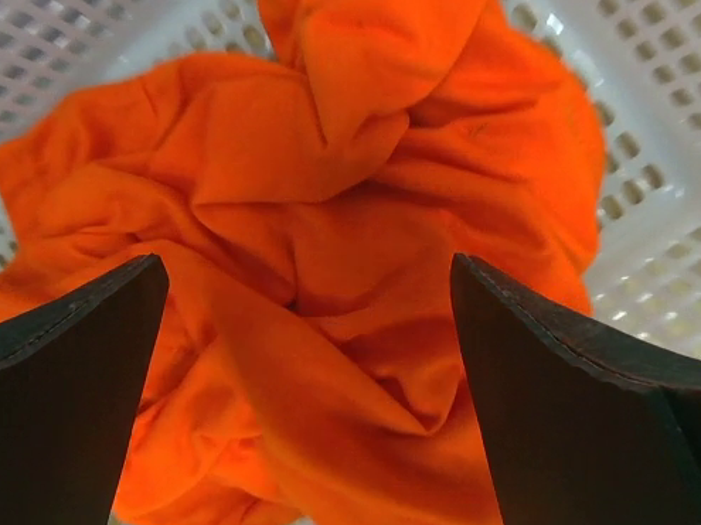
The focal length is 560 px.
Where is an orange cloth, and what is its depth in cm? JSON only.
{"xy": [306, 190], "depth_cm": 18.2}
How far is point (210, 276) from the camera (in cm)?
18.6
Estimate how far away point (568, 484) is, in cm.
8.0
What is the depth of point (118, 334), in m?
0.120
